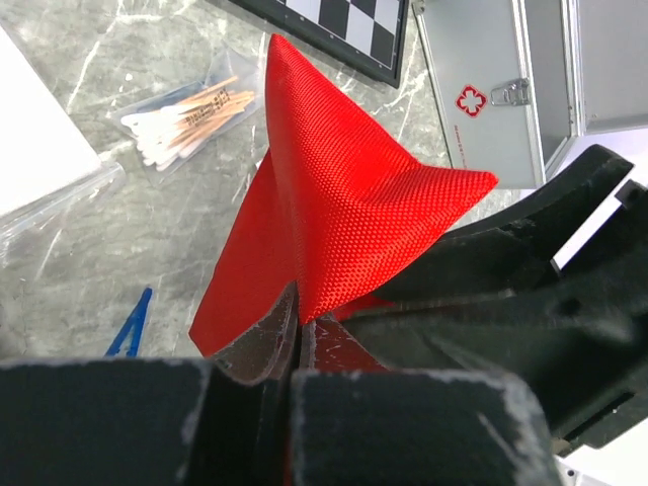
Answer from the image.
Depth order question: does the spot at (x=608, y=329) come after the spot at (x=185, y=24) going away from the camera? (yes/no)
=> No.
Can you tell how far the spot at (x=101, y=49) is from the camera in meters?
=> 0.247 m.
What's the z-distance of the spot at (x=539, y=89) from the camera in meters?
=> 0.562 m.
I'd like to know which is nearer the camera: the spot at (x=225, y=46) or the spot at (x=622, y=367).
=> The spot at (x=622, y=367).
What depth would a depth sensor at the camera report for the spot at (x=476, y=431) in meters?
=> 0.030 m.
The spot at (x=539, y=89) to the spot at (x=608, y=329), how far in meters?
=> 0.561 m.
